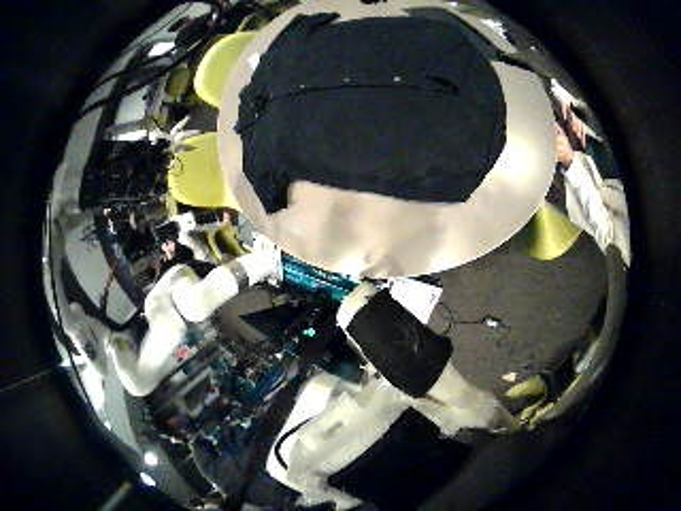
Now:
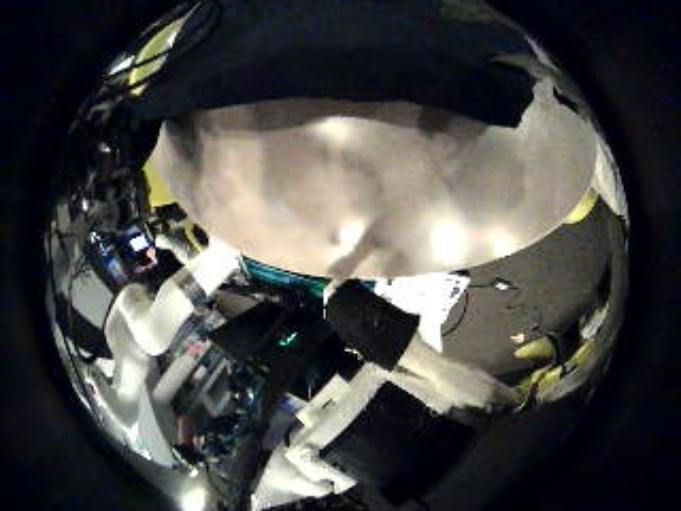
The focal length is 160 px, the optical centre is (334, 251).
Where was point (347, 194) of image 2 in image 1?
[373, 231]
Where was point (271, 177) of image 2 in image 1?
[334, 215]
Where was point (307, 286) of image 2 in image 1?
[329, 290]
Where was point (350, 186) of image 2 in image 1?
[375, 227]
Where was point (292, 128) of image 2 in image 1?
[352, 195]
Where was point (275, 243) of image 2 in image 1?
[324, 252]
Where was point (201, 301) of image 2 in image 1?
[243, 288]
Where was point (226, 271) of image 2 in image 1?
[266, 271]
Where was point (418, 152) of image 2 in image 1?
[407, 216]
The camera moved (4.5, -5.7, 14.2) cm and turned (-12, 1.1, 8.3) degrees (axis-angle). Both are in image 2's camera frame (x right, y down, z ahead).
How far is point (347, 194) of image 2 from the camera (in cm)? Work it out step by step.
In image 1: (373, 231)
Lens distortion: small
With the camera's turn undone = (373, 231) rotated by (12, -1.1, -8.3) degrees = (366, 190)
Disparity in x = 366 − 347 = 19 px
Pixels from centre = 366 − 334 = 32 px
Depth = (focal length × move right − pixels from centre × move ahead) ÷ disparity = (160 × 4.5 − 32 × 14.2) ÷ 19 = (720 − 454.4) ÷ 19 = 265.6 ÷ 19 = 14.0 cm
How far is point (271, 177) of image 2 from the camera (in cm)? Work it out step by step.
In image 1: (334, 215)
Lens distortion: too large to triangulate
Depth by eye ≈ 14.9 cm
